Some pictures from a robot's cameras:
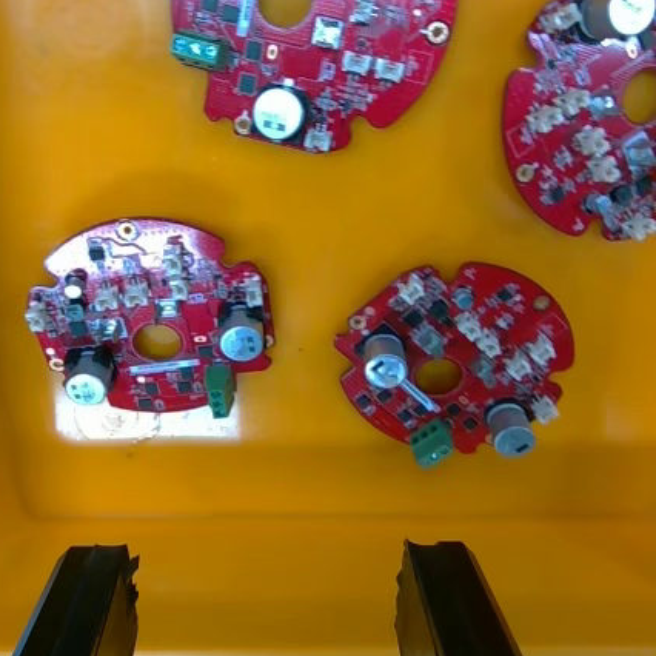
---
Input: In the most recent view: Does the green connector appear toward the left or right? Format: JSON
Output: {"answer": "right"}
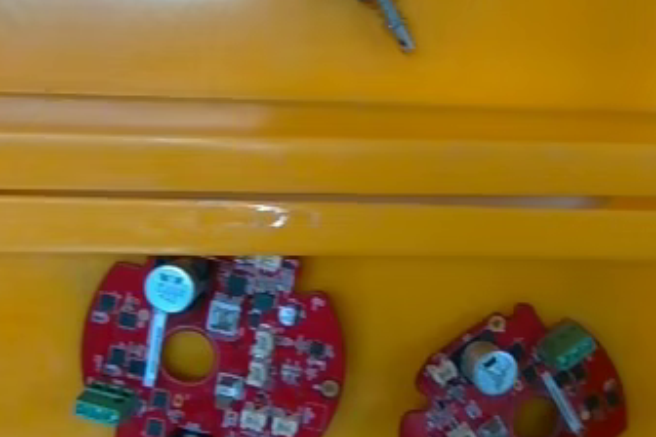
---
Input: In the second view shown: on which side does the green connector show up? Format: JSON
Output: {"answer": "left"}
